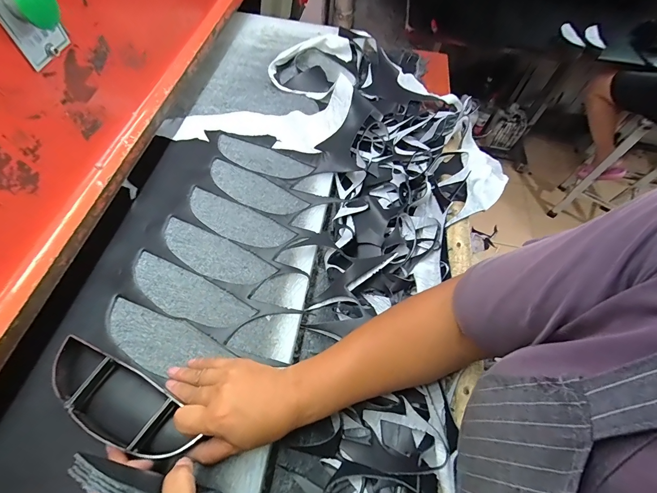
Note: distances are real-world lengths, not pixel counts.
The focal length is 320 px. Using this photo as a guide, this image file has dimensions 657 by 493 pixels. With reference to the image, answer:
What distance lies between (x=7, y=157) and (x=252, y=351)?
0.32 m

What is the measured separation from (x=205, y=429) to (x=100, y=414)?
139 millimetres

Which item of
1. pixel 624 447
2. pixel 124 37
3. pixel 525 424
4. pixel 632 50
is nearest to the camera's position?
pixel 624 447

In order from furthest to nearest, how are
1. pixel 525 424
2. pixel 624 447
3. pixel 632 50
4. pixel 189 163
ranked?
pixel 632 50
pixel 189 163
pixel 525 424
pixel 624 447

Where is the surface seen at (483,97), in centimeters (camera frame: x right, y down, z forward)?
(103.6, -100.0, 211.0)

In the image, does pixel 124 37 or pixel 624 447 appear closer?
pixel 624 447

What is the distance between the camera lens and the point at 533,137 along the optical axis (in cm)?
199.6

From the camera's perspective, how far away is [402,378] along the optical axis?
339 mm

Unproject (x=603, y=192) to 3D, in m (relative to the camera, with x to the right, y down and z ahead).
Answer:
(1.547, -0.303, 1.770)

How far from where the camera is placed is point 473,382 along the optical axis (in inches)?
14.37

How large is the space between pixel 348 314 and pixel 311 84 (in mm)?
477

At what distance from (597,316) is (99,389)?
0.46 meters

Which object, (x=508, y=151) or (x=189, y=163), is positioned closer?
(x=189, y=163)

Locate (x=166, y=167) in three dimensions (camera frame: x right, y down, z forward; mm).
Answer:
(-267, -129, 518)

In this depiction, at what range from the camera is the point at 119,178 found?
17.05 inches

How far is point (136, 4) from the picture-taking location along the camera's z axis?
446 mm

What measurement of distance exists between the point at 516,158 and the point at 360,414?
85.37 inches

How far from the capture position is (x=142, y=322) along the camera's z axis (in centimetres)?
39.3

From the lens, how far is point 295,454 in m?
0.36

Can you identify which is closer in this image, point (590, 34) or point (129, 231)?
point (129, 231)

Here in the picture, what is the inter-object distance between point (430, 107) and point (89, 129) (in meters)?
0.60

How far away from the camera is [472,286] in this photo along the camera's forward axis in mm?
306

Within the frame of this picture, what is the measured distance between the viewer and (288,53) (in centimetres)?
66.2
